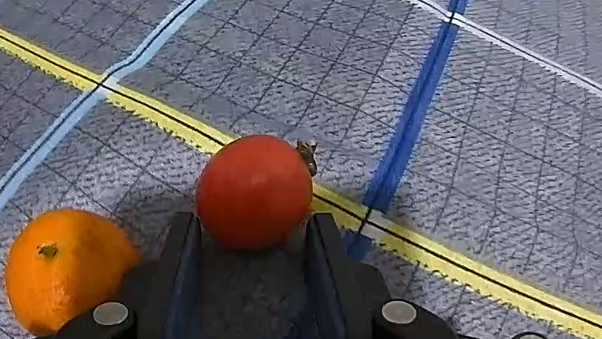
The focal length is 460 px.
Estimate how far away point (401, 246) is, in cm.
12.4
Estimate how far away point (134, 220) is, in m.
0.133
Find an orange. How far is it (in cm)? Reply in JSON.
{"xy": [65, 268], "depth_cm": 9.6}
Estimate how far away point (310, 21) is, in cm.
18.3
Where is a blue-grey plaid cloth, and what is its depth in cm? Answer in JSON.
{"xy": [477, 51], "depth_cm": 17.0}
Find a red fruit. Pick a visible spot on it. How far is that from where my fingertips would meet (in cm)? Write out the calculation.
Where the fingertips would meet: pixel (253, 235), depth ≈ 12.9 cm
Red fruit: pixel (254, 192), depth ≈ 10.9 cm
Ahead = object depth − fingertip depth = 10.9 − 12.9 = -2.0 cm
Right of the fingertips ≈ 0.0 cm
Down from the fingertips ≈ -1.6 cm
Total distance = √(ahead² + right² + down²) = √((-2.0)² + 0.0² + (-1.6)²) = 2.6 cm
